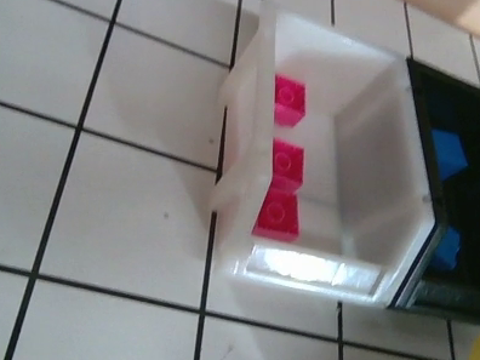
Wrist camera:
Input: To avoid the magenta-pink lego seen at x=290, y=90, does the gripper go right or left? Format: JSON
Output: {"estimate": "left"}
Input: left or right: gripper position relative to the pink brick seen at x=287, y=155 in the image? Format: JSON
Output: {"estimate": "left"}
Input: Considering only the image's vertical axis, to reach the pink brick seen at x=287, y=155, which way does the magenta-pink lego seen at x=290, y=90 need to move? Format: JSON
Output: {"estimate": "down"}
